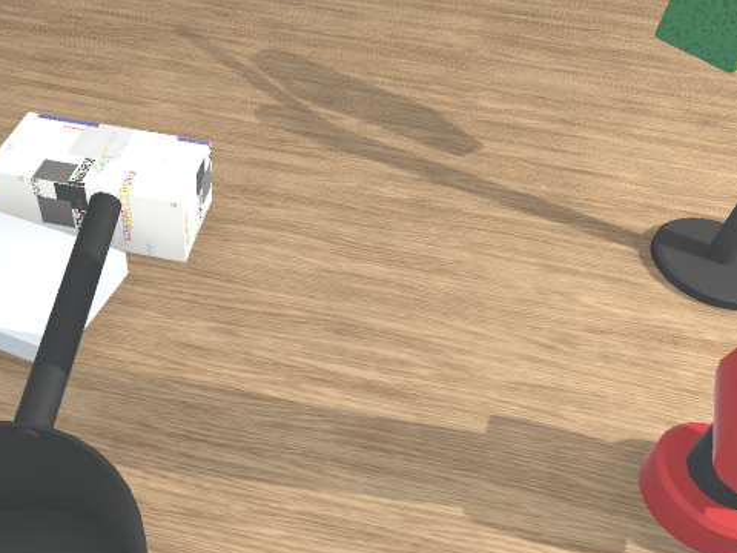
The camera is separated from the surface at [719, 506] by 18.9 inches.
Between the box at pixel [112, 162] and the surface at [100, 392], the greater distance from the camera belongs to the box at pixel [112, 162].
The 3D distance between the box at pixel [112, 162] and the surface at [719, 506] comes to 19.8 inches.
From the look of it, the surface at [102, 203] is 18.4 inches from the camera.
In camera coordinates, the surface at [688, 403] has a depth of 22.9 inches.
